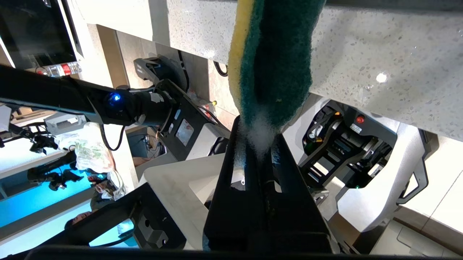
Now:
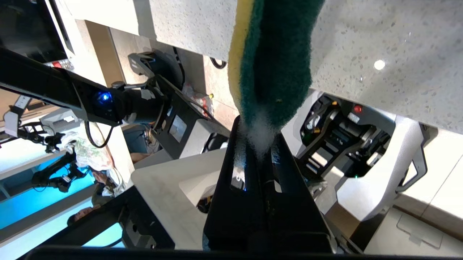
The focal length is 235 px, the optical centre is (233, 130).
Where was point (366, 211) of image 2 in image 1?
[367, 223]
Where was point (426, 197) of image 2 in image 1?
[427, 210]
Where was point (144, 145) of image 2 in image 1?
[144, 150]
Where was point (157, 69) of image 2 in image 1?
[162, 75]
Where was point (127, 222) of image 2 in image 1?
[140, 217]
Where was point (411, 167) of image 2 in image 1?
[412, 180]
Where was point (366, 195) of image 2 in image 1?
[367, 205]
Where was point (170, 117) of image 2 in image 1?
[177, 121]
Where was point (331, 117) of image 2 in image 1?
[333, 127]
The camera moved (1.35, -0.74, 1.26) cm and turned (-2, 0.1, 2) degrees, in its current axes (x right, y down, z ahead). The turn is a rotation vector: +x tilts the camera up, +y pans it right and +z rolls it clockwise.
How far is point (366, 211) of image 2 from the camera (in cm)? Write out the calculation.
Match in image 1: (367, 223)
Lens distortion: small
With the camera's turn undone = (367, 223) rotated by (2, -0.1, -2) degrees = (368, 209)
Disparity in x = 368 - 366 = 2 px, too small to triangulate
Estimated depth ≈ 99.5 cm
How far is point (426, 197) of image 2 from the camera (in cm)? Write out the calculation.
Match in image 1: (427, 210)
Lens distortion: small
With the camera's turn undone = (427, 210) rotated by (2, -0.1, -2) degrees = (427, 194)
Disparity in y = 194 - 197 = -3 px, too small to triangulate
Estimated depth ≈ 102.3 cm
